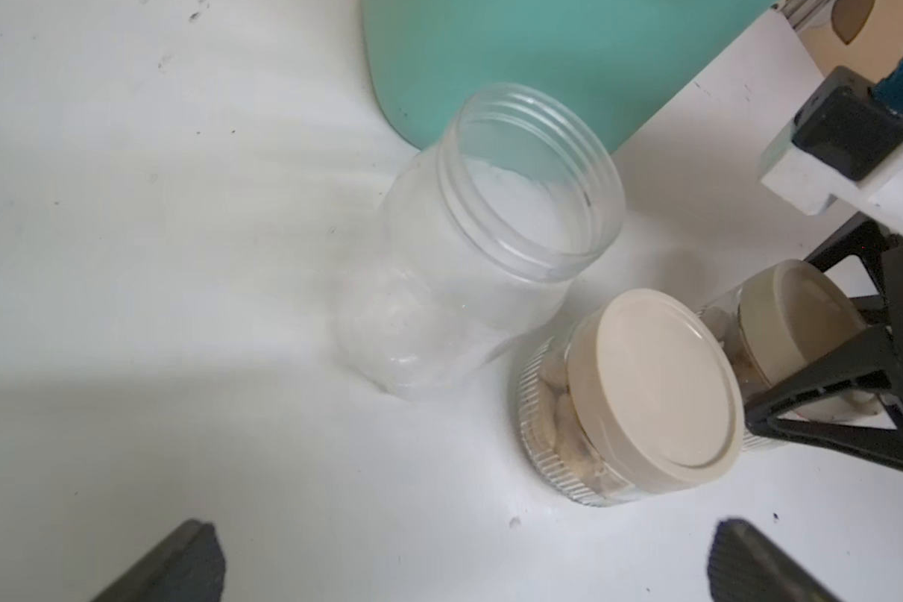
1. Going 13 cm along the direction the fingers point: short of the beige lid located at (655,389) still?
No.
2. Determine if the end effector, advanced 3 cm along its pointing direction, would still be short of the jar located at (476,277).
Yes.
3. Gripper pointing at the beige lid located at (655,389) with under 4 cm of offset from its axis?
No.
